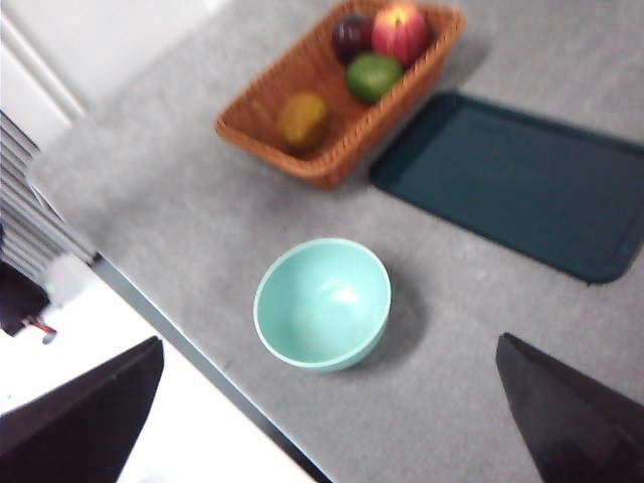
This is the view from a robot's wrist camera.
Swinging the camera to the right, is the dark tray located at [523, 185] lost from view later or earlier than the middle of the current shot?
Later
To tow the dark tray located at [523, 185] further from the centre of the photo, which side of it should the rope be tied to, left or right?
Right
